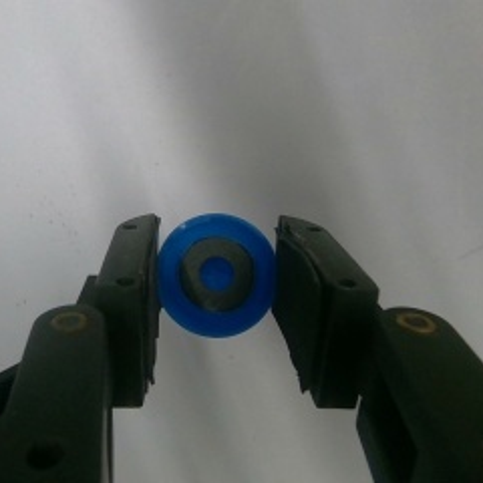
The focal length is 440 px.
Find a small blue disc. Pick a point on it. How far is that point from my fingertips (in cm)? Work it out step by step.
Where the fingertips would meet: pixel (216, 266), depth ≈ 11.2 cm
Small blue disc: pixel (208, 323), depth ≈ 10.3 cm
Ahead = object depth - fingertip depth = 10.3 - 11.2 = -0.9 cm
Right of the fingertips ≈ -0.3 cm
Down from the fingertips ≈ 1.3 cm
Straight-line distance = √(ahead² + right² + down²) = √((-0.9)² + (-0.3)² + 1.3²) = 1.6 cm
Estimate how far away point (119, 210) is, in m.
0.147
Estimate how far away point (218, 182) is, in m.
0.152
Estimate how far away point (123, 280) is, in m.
0.080
